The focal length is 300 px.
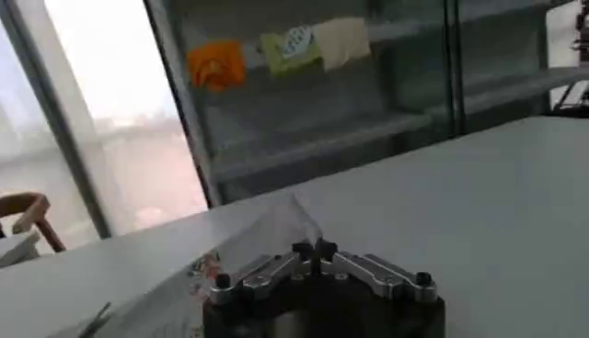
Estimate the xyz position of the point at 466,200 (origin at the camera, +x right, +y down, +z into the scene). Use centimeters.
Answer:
(22.8, 3.7, 40.4)

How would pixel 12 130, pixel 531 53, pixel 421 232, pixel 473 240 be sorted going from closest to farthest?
pixel 473 240 → pixel 421 232 → pixel 12 130 → pixel 531 53

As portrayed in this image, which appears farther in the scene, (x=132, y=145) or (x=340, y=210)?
(x=132, y=145)

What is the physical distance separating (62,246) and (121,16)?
108.8 cm

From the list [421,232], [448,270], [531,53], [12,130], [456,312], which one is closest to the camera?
[456,312]

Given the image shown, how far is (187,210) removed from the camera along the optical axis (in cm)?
169.8

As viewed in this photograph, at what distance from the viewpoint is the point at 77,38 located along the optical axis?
1.416 m

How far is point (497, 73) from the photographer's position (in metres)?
1.667

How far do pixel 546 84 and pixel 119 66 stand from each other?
1958mm

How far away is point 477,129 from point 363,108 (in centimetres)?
66.9

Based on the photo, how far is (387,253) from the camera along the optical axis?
33.4cm

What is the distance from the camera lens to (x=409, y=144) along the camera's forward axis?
1.503 m

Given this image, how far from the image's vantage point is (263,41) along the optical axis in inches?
40.81

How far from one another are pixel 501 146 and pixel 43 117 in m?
1.870

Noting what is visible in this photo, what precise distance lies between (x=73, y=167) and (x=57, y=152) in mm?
107

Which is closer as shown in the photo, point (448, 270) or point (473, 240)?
point (448, 270)

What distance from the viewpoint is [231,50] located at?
1.014 m

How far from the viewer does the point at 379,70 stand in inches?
59.21

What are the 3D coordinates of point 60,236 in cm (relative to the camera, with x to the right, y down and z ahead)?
(-127.7, 34.6, 163.3)

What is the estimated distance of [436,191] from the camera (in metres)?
0.450

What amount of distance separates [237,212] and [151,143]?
1.248 m

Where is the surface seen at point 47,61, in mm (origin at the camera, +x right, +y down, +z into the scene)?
(-1171, -524, 1422)
